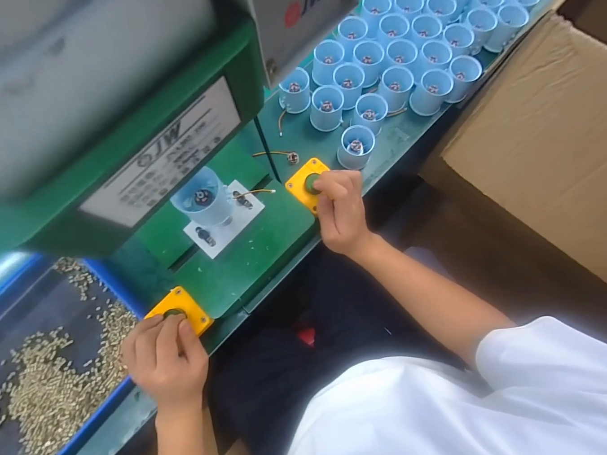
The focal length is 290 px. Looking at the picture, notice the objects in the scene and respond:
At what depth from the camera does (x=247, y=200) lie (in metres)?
0.392

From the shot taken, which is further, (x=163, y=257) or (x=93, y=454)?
(x=93, y=454)

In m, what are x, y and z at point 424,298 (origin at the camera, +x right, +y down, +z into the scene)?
(0.187, 0.110, 0.442)

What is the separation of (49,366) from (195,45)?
507 millimetres

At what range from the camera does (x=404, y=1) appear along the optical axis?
520 mm

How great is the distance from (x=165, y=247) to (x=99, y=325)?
164mm

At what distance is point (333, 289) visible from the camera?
552mm

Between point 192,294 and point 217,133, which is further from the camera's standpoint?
point 192,294

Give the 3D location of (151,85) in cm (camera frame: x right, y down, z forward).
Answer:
(-6.0, -5.7, 11.3)

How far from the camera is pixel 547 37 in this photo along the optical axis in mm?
355

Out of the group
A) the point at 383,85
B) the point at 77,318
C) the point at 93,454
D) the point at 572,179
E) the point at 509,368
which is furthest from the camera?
the point at 93,454

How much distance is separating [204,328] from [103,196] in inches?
11.72

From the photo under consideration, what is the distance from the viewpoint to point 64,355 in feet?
1.348

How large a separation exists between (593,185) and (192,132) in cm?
66.8

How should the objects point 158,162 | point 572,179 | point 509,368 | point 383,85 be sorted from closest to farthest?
point 158,162 < point 509,368 < point 383,85 < point 572,179

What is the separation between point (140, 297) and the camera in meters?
0.417

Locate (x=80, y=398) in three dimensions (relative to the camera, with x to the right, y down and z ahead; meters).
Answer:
(-0.305, 0.234, 0.389)

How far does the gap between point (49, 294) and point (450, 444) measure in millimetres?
554

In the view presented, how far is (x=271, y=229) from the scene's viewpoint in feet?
1.281

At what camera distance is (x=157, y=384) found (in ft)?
1.051

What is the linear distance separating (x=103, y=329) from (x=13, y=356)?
0.433ft

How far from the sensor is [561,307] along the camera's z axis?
22.12 inches

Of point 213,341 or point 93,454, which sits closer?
point 213,341
